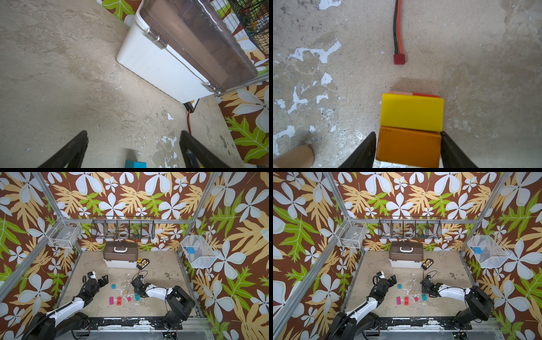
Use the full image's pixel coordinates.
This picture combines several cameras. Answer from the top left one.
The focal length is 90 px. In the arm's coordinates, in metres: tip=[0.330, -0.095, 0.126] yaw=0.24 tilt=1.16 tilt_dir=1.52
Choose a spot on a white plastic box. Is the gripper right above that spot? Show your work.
White plastic box: pixel (160, 72)
Going straight down, the gripper lands at: (97, 145)
Gap right in the picture ≈ 0.122 m
Gap up in the picture ≈ 0.167 m
Picture right, in the arm's axes = (cos(yaw), sin(yaw)) = (cos(0.24), sin(0.24)) = (0.971, 0.238)
Picture up, in the arm's axes = (-sin(yaw), cos(yaw)) = (-0.238, 0.971)
Move = gap right * picture right + gap up * picture up = 0.122 * (0.971, 0.238) + 0.167 * (-0.238, 0.971) = (0.079, 0.191) m
New position = tip + move = (0.330, -0.095) + (0.079, 0.191) = (0.409, 0.096) m
Length of the move = sqrt(0.079^2 + 0.191^2) = 0.207 m
Lined up (within 0.02 m)? 0.207 >= 0.02, so no
